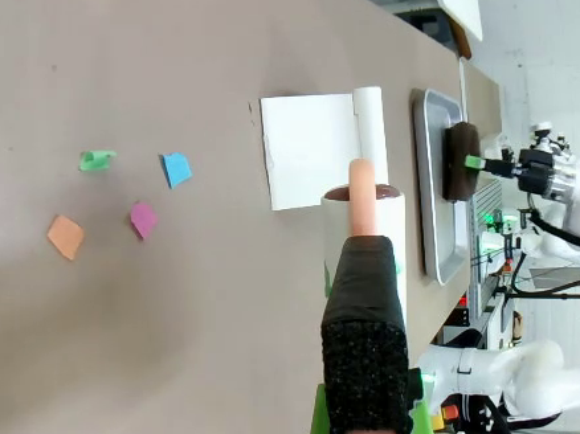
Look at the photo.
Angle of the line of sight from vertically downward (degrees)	57
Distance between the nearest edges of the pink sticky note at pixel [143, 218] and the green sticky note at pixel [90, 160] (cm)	3.5
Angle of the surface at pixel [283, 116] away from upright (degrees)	43
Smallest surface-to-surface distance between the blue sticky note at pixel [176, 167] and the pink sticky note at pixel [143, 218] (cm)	2.5
